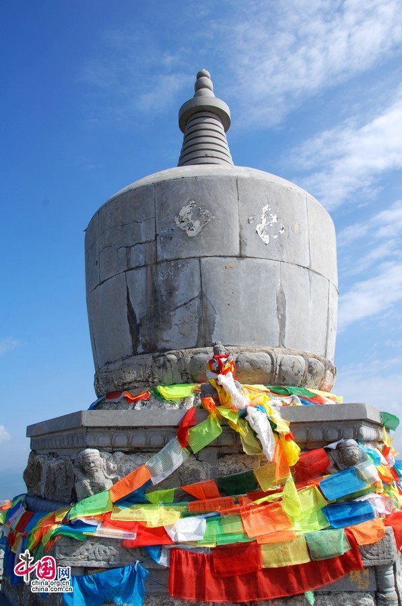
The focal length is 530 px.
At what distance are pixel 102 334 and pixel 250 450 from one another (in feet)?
7.55

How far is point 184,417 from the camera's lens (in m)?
4.16

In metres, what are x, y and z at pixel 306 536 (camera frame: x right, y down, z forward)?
(0.74, 1.63, 3.72)

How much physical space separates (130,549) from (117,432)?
0.85 m

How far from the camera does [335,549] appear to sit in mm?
3637

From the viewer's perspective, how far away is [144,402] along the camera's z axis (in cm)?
491

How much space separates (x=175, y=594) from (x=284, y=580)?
75cm

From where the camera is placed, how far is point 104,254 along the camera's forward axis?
5648mm

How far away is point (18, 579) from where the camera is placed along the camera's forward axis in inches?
185

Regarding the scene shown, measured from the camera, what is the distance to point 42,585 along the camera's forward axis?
3.84 metres

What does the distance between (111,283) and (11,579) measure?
9.62ft

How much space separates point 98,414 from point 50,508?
1060mm

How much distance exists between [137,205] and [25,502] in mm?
3186

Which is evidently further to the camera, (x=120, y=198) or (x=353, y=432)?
(x=120, y=198)

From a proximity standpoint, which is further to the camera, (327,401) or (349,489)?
(327,401)

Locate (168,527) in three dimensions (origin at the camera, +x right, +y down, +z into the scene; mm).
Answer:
(-234, 1594, 3781)

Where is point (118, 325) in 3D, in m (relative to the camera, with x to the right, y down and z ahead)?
(-0.84, 0.23, 5.42)

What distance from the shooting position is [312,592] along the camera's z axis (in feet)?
12.0

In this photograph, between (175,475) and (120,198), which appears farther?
(120,198)

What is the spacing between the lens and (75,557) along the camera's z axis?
3.76 m

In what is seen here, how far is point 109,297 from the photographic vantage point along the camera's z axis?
5.54 m
